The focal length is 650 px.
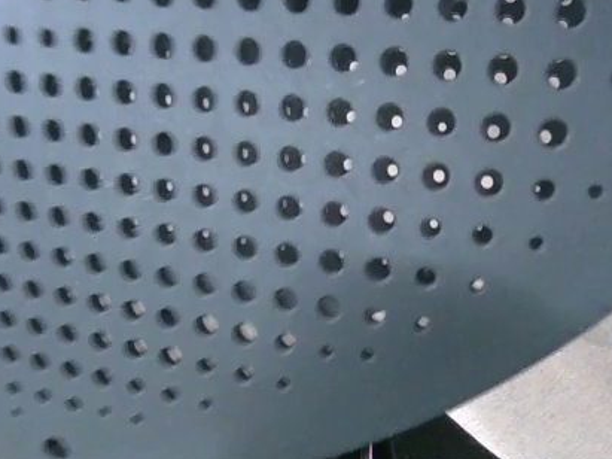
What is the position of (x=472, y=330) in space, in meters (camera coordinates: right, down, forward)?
(0.016, 0.009, 0.059)

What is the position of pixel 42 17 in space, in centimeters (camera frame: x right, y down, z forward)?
(-2.6, -2.1, 6.8)

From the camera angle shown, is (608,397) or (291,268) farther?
(608,397)

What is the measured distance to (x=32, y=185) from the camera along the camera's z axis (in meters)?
0.074

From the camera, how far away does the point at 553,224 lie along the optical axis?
0.054 meters

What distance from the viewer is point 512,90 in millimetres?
53

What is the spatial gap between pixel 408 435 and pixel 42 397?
0.155 ft

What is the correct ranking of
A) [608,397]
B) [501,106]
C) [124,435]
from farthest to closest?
1. [608,397]
2. [124,435]
3. [501,106]

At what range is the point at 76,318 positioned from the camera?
3.00 inches

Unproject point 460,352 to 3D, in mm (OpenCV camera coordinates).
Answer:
(15, 12, 59)

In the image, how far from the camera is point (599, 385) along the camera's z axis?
217 millimetres

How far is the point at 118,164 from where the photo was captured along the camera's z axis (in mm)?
69

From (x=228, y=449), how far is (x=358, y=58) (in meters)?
0.044

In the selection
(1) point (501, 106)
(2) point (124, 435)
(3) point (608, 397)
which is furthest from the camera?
(3) point (608, 397)

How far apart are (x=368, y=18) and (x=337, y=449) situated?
0.140 feet

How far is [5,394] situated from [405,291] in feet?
0.177

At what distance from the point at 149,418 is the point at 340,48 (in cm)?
4.6

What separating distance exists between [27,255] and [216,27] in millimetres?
36

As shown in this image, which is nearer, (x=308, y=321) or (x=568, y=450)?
(x=308, y=321)

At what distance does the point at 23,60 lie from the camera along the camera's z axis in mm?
70

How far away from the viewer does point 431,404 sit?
62 mm

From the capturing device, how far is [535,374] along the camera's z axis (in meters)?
0.234

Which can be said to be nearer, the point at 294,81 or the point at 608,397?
the point at 294,81
